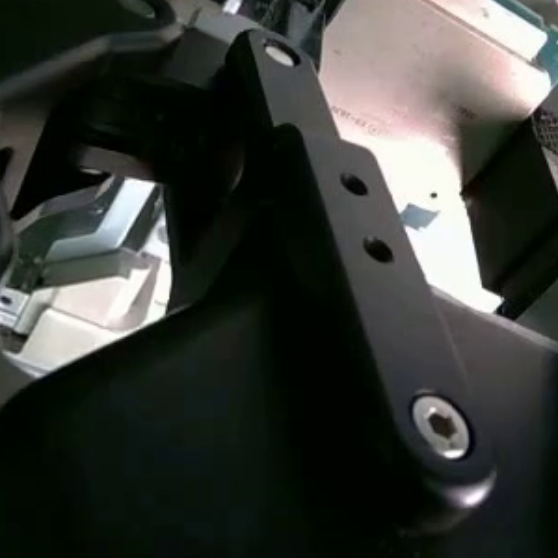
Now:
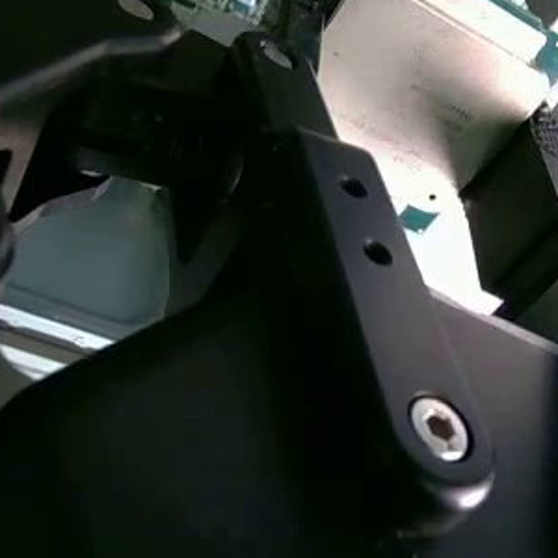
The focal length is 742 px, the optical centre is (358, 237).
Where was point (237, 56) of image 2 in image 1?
on the gripper
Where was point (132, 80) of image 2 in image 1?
on the gripper
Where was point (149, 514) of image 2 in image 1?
on the gripper
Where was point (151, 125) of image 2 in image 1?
on the gripper
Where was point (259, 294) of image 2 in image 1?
on the gripper
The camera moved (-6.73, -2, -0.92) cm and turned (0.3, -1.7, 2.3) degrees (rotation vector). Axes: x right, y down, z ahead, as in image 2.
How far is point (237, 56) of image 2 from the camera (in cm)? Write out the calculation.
Match in image 1: it moves with the camera, so can't triangulate
Estimated depth ~ 10.9 cm
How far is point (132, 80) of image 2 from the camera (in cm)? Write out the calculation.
Match in image 1: it moves with the camera, so can't triangulate
Estimated depth ~ 10.1 cm
